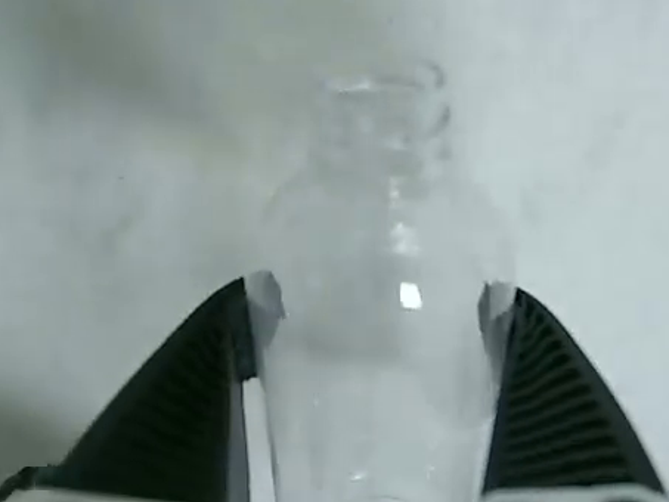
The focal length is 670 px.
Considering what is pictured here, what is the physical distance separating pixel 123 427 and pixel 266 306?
0.043m

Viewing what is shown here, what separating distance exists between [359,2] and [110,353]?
12.2cm

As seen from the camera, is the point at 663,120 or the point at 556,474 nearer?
the point at 556,474

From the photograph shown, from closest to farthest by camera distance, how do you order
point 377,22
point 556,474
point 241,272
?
point 556,474 < point 377,22 < point 241,272

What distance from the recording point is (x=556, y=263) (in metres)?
0.155

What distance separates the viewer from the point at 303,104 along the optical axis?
14.1 cm

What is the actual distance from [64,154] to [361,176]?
2.74 inches

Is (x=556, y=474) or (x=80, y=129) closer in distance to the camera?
(x=556, y=474)

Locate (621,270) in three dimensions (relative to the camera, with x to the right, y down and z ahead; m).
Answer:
(0.066, 0.005, 0.153)

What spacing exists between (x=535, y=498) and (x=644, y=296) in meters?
0.093

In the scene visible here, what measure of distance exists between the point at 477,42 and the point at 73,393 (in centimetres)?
15.4

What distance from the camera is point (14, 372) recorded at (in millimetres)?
203

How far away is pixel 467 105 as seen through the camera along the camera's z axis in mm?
136

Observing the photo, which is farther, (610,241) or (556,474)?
(610,241)

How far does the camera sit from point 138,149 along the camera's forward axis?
153 millimetres

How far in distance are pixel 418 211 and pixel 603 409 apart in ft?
0.187

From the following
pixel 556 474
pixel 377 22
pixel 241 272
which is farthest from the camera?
pixel 241 272

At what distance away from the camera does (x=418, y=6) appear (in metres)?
0.126

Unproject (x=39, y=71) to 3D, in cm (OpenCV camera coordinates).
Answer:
(-6.3, -3.8, 14.6)

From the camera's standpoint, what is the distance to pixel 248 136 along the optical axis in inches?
5.79

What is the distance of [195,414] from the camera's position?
9.9cm

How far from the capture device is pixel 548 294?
16.0 centimetres

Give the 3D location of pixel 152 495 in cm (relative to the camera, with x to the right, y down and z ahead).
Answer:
(-2.2, 2.9, 8.3)
